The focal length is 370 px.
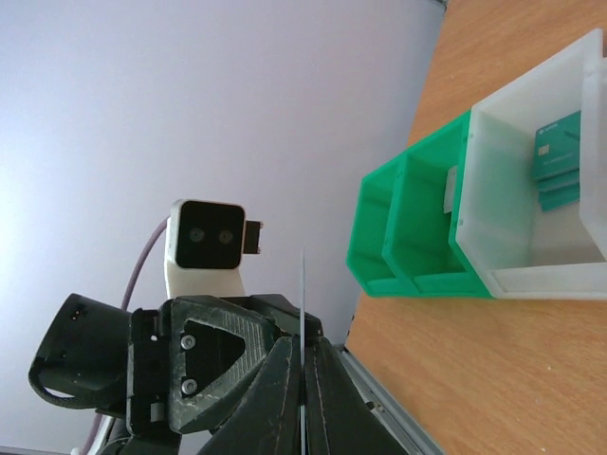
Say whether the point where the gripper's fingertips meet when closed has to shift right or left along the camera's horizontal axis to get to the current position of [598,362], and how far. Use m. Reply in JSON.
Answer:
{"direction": "right", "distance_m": 0.214}

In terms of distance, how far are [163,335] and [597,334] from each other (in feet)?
0.991

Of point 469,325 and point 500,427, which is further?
point 469,325

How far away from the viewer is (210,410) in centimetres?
16.2

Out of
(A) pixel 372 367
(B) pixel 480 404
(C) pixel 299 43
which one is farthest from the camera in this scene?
(C) pixel 299 43

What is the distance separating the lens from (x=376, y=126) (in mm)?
710

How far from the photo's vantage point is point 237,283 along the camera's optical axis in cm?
25.0

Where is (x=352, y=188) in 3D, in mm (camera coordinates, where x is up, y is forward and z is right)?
(69, 708, 98)

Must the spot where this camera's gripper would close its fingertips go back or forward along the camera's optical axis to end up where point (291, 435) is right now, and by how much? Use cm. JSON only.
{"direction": "back", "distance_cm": 4.0}

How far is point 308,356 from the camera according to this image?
8.3 cm

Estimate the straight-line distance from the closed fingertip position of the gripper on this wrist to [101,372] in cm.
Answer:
20.9

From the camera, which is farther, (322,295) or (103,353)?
(322,295)

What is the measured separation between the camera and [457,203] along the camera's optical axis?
1.124 feet

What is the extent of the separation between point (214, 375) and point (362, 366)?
1.462ft

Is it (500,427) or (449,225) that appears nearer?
(500,427)

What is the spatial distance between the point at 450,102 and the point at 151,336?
52.8cm

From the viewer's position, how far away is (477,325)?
383 mm

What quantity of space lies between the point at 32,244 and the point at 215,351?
55.5cm

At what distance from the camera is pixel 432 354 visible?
434 mm

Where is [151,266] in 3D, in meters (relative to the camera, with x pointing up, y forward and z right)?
(-0.071, 0.631, -0.254)

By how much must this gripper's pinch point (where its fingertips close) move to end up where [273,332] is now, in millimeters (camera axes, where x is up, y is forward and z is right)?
(-9, 54, -12)

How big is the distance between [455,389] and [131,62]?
65.5 cm

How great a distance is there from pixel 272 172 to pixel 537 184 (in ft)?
1.402

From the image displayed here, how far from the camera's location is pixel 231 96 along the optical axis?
2.117 feet

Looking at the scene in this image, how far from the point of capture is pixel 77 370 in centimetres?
24.0

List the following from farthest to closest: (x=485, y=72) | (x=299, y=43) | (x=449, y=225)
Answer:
(x=299, y=43), (x=485, y=72), (x=449, y=225)

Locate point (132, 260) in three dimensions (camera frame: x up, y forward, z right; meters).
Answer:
(-0.060, 0.628, -0.285)
